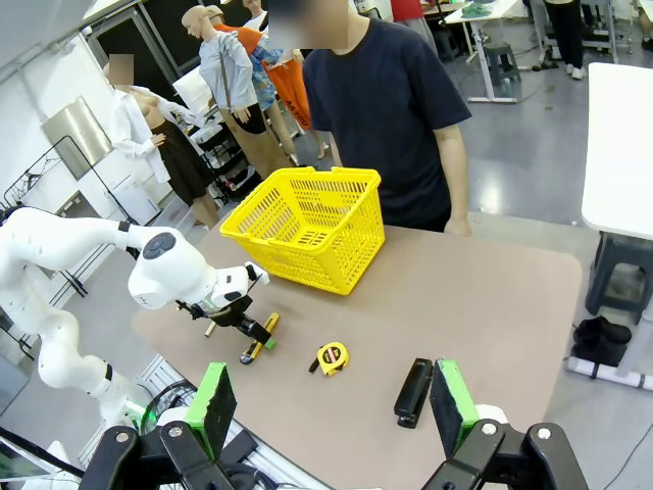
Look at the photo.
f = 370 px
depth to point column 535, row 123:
2.631 m.
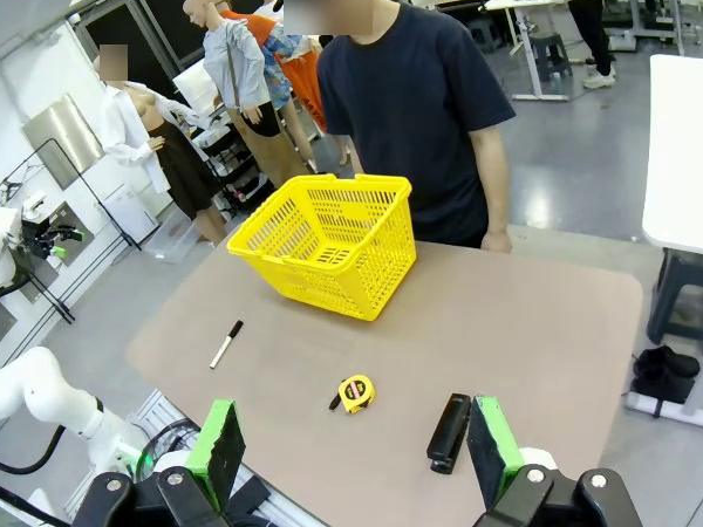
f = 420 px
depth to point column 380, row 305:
0.813 m.
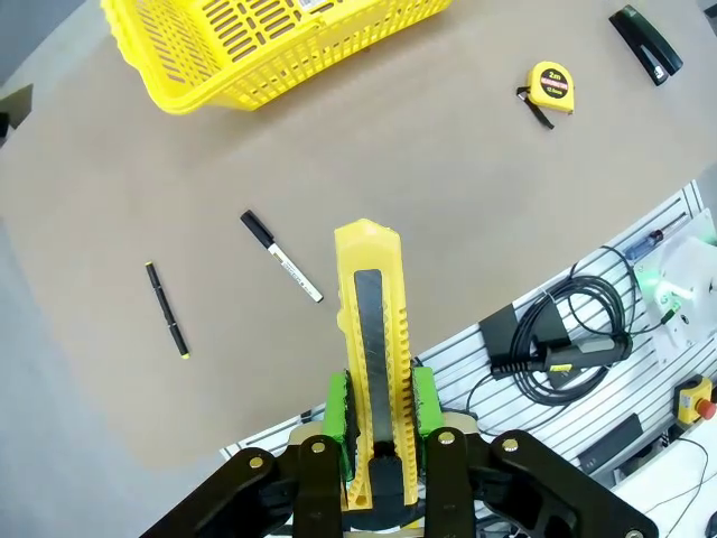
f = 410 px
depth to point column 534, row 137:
0.443 m.
